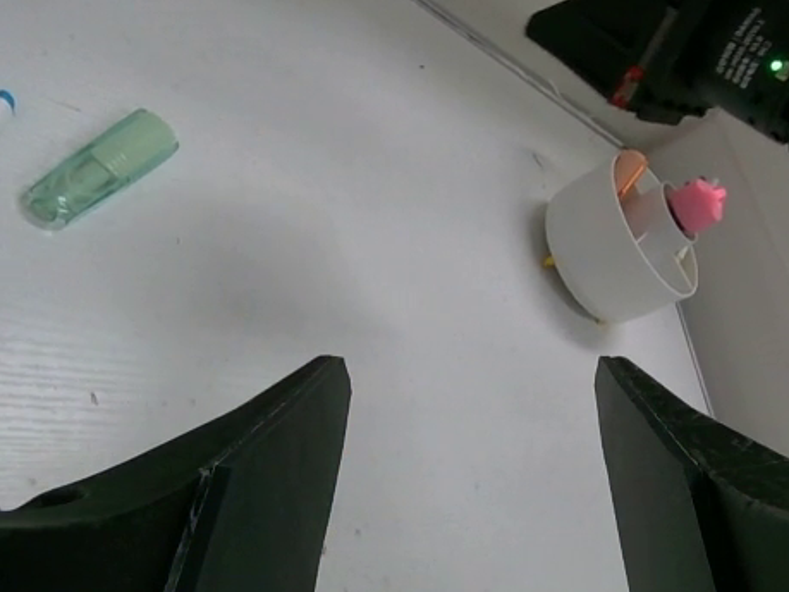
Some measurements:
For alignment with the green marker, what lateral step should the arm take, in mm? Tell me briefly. Best guess: 177 mm to the left.
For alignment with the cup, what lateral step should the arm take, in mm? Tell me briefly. Best guess: 114 mm to the right.
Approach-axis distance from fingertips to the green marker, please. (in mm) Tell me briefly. I'd say 159 mm.
